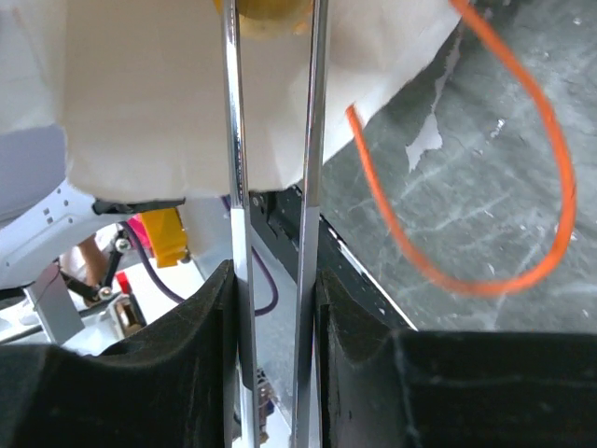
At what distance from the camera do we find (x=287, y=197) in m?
0.392

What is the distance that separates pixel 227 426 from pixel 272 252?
374mm

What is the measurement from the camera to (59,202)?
417mm

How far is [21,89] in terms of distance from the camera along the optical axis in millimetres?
180

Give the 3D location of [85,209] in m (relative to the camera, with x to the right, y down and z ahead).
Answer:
(-0.215, -0.015, 0.406)

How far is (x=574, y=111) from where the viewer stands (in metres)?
0.150

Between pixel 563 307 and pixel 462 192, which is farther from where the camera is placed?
pixel 462 192

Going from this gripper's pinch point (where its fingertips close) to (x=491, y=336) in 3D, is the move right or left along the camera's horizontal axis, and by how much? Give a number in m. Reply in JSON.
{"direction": "right", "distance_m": 0.022}

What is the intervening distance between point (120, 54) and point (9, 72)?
47 millimetres

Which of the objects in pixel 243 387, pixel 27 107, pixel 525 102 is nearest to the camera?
pixel 243 387

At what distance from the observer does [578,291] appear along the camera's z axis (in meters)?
0.174

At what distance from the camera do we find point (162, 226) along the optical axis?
0.941m

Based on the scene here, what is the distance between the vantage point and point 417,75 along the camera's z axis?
0.682 feet

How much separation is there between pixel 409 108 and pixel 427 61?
0.029m

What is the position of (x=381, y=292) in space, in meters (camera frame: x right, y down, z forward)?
(0.063, 0.052, 0.309)

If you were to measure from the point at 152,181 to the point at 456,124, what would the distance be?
0.501 ft

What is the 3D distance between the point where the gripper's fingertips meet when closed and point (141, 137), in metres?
0.104

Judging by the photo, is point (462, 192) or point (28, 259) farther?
point (28, 259)

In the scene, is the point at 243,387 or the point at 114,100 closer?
the point at 243,387

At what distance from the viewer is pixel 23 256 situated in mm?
444

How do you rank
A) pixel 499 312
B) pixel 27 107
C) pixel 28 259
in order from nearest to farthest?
pixel 27 107
pixel 499 312
pixel 28 259

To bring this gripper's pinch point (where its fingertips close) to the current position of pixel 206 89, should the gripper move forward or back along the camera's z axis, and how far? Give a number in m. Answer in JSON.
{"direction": "forward", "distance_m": 0.046}

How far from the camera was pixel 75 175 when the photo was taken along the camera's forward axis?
195 mm

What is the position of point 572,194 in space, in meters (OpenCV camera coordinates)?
(0.111, -0.012, 0.162)

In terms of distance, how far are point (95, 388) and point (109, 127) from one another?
0.180 m

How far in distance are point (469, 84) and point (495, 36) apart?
2.3cm

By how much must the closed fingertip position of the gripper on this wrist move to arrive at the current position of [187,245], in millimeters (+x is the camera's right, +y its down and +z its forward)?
(-259, 32, 821)
